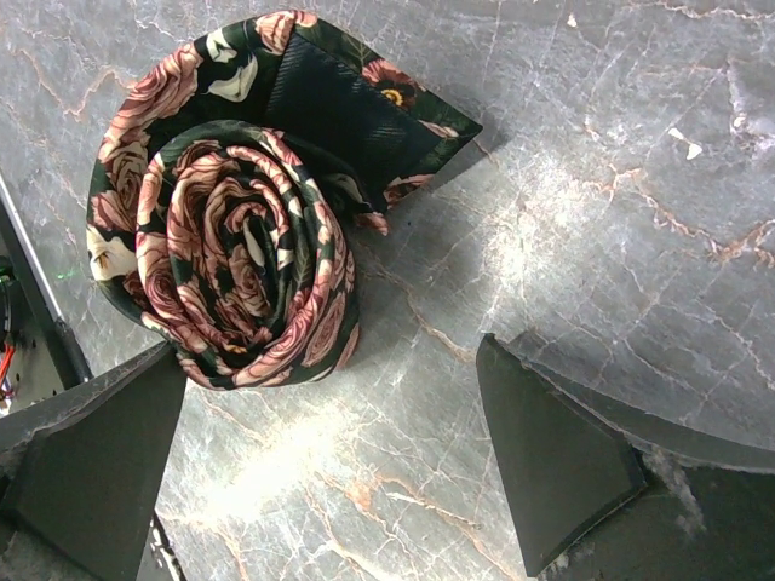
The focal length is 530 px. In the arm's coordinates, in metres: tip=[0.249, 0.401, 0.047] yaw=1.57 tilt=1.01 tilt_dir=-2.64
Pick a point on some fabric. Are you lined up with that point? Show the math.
Fabric: at (279, 136)
Going straight down, the gripper lands at: (329, 351)
Gap right in the image ~ -0.013 m
Gap up in the image ~ 0.061 m
Image right, in the arm's axes = (cos(yaw), sin(yaw)) = (cos(1.57), sin(1.57)) = (0.001, 1.000)
Image up, in the arm's axes = (-sin(yaw), cos(yaw)) = (-1.000, 0.001)
Move = gap right * image right + gap up * image up = -0.013 * (0.001, 1.000) + 0.061 * (-1.000, 0.001) = (-0.061, -0.013) m
Target = tip + move = (0.249, 0.401) + (-0.061, -0.013) = (0.188, 0.388) m
Length of the move = sqrt((-0.061)**2 + (-0.013)**2) = 0.062 m
Lined up (within 0.02 m)? 0.062 >= 0.02, so no
